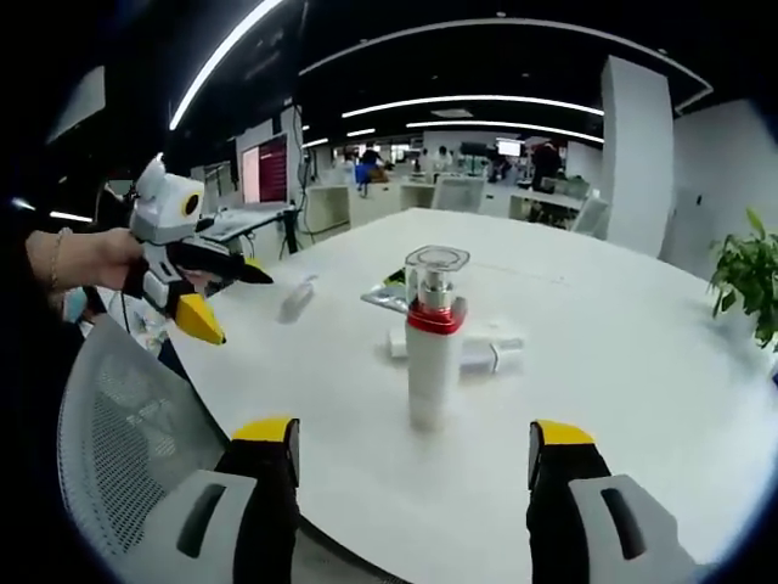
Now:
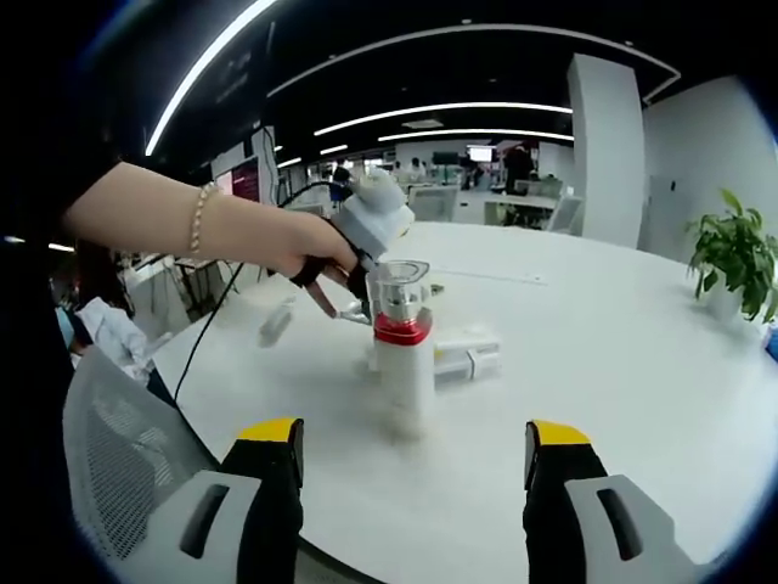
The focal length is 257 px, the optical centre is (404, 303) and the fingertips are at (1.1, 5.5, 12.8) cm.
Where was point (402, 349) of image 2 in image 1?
[434, 337]
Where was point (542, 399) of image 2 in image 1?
[559, 399]
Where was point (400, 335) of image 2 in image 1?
[434, 322]
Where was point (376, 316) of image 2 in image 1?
[410, 302]
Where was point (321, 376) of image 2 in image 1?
[341, 357]
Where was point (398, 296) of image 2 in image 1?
[436, 283]
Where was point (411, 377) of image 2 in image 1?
[439, 366]
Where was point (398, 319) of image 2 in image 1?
[433, 306]
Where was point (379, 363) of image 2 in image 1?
[408, 349]
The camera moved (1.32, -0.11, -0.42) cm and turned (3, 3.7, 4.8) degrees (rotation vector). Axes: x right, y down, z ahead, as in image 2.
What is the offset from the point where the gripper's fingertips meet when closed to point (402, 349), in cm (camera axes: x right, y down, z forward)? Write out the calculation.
In image 1: (434, 337)
Lens distortion: small
Corrected for the turn = (434, 337) rotated by (-3, -3.7, -4.8) degrees = (421, 349)
Shift in x = 421 − 402 = 19 px
Pixels from centre = 421 − 404 = 17 px
Depth = (focal length × move right − pixels from centre × move ahead) ÷ shift = (257 × 1.32 − 17 × (-0.42)) ÷ 19 = (339.24 − (-7.14)) ÷ 19 = 346.38 ÷ 19 = 18.2 cm
Right of the camera = (x − centre x) × depth ÷ focal length = (402 − 404) × 18.2 ÷ 257 = -0.1 cm
Down from the camera = (y − centre y) × depth ÷ focal length = (349 − 303) × 18.2 ÷ 257 = 3.3 cm
Offset = (right, down, depth) − fingertips = (-0.1, 3.3, 18.2) − (1.1, 5.5, 12.8) = (-1.2, -2.2, 5.4) cm
If I closed now, would that point be between the fingertips? no
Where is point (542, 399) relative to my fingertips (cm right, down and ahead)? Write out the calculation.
In image 1: (559, 399)
Lens distortion: too large to triangulate
Depth by eye ≈ 25.3 cm
Right of the camera ≈ 16.0 cm
Down from the camera ≈ 11.2 cm
Offset = (right, down, depth) − fingertips = (16.0, 11.2, 25.3) − (1.1, 5.5, 12.8) = (14.9, 5.7, 12.5) cm
If I closed now, would that point be between the fingertips? no
